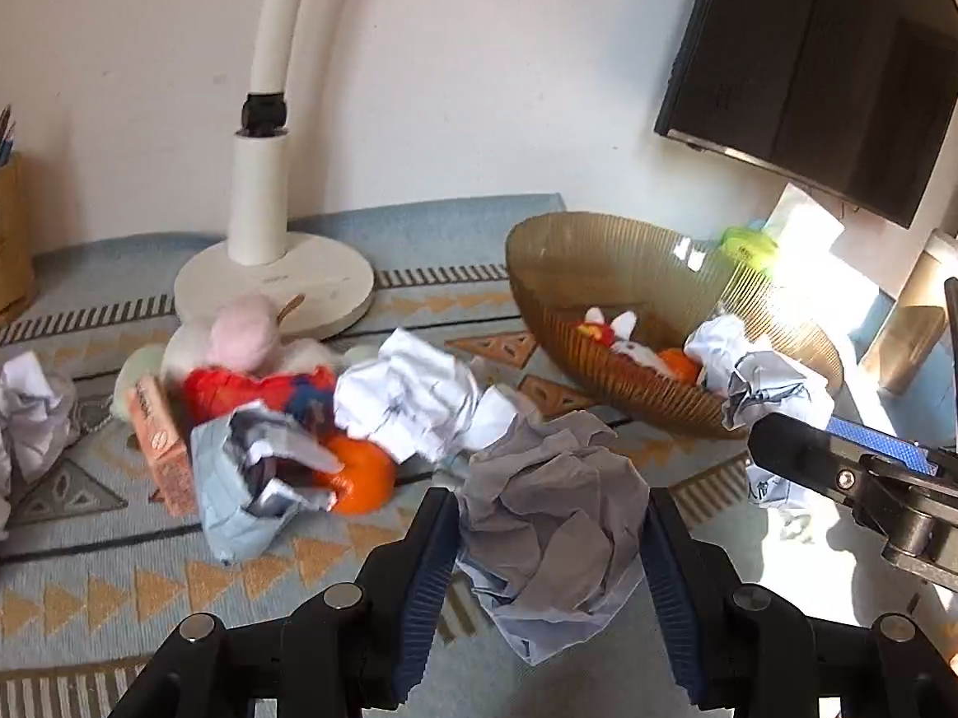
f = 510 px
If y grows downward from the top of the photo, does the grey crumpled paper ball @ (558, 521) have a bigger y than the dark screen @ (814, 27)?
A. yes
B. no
A.
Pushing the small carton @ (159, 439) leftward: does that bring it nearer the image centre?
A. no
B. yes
A.
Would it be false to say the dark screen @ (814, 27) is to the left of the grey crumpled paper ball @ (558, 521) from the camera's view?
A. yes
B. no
A.
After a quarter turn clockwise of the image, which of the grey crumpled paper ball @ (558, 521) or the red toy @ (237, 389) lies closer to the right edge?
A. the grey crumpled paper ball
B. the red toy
B.
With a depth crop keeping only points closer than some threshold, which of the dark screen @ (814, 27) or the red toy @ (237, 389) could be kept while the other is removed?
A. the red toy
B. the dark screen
A.
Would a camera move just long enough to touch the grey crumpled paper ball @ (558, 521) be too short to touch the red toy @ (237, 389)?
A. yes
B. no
A.
